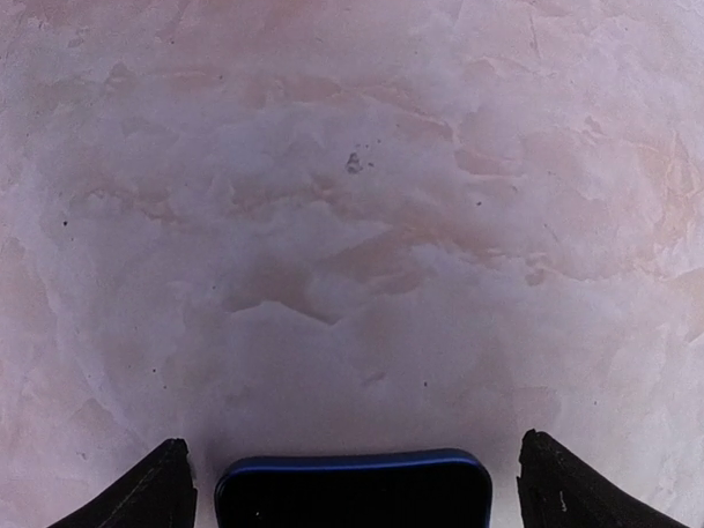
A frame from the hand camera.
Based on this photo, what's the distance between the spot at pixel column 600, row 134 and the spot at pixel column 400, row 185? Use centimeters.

7.1 centimeters

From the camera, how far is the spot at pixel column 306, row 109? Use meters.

0.105 meters

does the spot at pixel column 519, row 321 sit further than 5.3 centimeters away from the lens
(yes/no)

yes

